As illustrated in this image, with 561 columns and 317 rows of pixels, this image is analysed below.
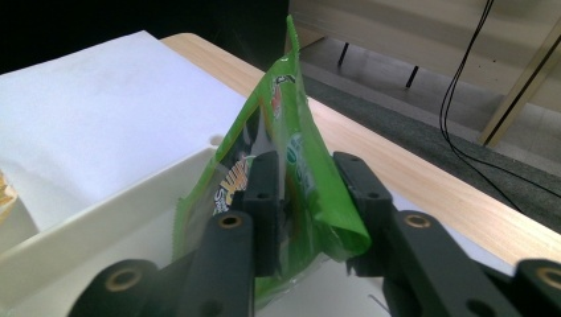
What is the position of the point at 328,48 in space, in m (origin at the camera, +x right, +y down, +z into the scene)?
(0.323, -0.724, 1.868)

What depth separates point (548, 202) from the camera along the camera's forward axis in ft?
3.50

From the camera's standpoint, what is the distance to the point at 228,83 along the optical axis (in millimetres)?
375

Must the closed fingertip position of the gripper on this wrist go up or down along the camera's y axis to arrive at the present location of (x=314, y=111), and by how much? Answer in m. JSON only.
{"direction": "up", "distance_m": 0.063}

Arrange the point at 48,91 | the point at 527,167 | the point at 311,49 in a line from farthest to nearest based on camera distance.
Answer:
1. the point at 311,49
2. the point at 527,167
3. the point at 48,91

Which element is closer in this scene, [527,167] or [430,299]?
[430,299]

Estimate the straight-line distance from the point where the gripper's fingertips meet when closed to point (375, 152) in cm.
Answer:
19.7

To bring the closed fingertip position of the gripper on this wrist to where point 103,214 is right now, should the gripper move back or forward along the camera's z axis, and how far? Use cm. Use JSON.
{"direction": "forward", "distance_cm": 6.6}

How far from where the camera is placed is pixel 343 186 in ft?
0.26

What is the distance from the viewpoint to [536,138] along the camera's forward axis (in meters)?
1.28

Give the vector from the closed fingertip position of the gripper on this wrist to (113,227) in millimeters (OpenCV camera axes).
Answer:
(-118, 37, 74)

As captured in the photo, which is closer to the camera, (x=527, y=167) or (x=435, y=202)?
(x=435, y=202)

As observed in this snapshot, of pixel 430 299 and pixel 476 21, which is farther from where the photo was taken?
pixel 476 21

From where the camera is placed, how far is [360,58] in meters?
1.76

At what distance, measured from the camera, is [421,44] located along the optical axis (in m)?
1.18

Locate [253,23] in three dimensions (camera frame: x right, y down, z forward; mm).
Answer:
(-102, -538, 1130)

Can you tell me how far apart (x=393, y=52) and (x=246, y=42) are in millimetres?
659

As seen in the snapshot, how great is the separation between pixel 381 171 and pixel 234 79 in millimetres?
224

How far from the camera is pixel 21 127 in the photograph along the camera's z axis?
0.29m

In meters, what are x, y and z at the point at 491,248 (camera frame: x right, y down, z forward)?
(0.161, 0.069, 0.216)

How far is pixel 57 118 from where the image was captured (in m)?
0.30

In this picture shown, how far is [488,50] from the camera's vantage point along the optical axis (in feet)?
3.33

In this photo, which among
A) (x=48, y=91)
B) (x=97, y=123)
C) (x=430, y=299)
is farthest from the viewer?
(x=48, y=91)

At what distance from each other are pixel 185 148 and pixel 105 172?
0.07 meters

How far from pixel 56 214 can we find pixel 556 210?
1450 mm

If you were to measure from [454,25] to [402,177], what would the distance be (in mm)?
1083

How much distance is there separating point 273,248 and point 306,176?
0.072 ft
